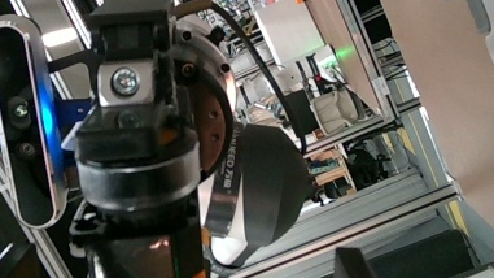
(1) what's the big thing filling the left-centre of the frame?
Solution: part of a robot arm
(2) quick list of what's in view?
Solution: Robot arm parts, a black cable, metal framing, a beige panel and a cluttered workspace with a chair-like object in the background.
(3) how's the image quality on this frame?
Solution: It's low-res and a bit soft, with the background clutter hard to make out.
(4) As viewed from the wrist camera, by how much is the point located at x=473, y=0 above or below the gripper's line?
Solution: 91 mm up.
